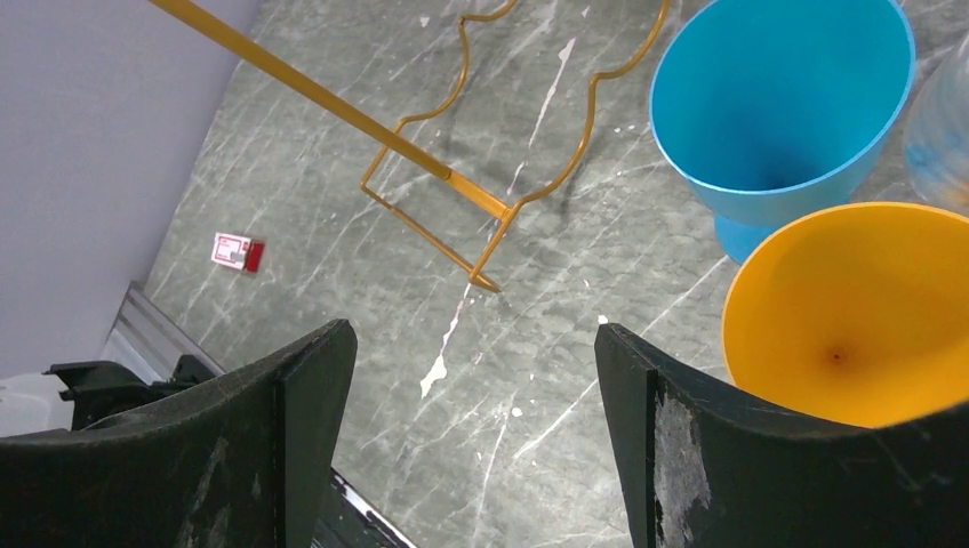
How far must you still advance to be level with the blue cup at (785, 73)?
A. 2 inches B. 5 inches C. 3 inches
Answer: B
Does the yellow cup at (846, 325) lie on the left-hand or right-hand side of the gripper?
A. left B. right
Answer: B
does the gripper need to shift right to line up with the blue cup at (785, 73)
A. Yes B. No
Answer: A
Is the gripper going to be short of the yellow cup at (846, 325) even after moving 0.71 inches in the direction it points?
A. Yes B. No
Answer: A
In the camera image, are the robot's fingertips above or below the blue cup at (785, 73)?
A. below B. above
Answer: A
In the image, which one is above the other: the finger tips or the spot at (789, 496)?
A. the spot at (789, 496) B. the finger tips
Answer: B
